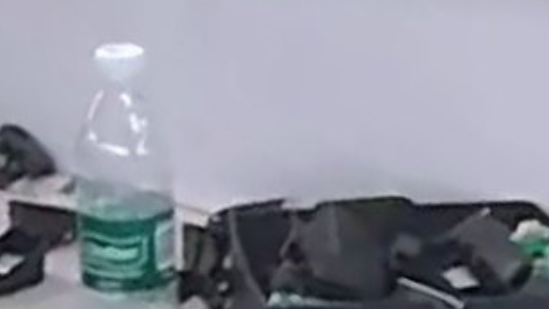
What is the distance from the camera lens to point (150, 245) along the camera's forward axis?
2.982 ft

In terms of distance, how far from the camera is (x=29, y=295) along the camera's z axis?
1.07m

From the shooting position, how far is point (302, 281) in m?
0.89

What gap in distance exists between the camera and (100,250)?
89.5 centimetres

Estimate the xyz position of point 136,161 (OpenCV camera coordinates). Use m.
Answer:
(-0.097, 0.005, 0.921)

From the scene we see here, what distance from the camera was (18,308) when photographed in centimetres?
107.4

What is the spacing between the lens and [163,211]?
0.94m

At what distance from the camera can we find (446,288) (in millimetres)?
899

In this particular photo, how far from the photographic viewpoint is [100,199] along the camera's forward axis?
906 millimetres

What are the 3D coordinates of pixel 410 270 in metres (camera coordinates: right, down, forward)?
(0.096, 0.082, 0.920)

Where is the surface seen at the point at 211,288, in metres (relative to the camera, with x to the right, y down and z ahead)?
(-0.049, 0.103, 1.002)

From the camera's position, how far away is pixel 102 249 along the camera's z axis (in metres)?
0.90
